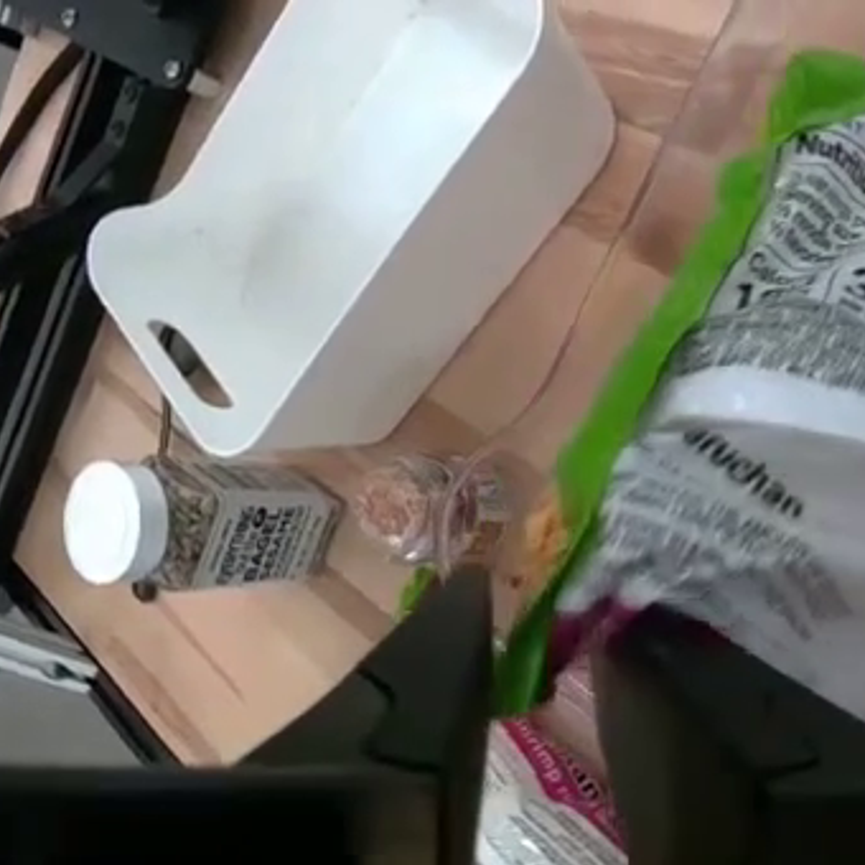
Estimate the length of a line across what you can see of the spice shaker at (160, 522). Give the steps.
Physical size: about 10.7 cm
Edge pixels: (64, 515), (328, 535)
Apparent size = sqrt((328 - 64)^2 + (535 - 515)^2) = 265 px
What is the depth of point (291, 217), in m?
0.391
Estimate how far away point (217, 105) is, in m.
0.433
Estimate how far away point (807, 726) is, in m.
0.064
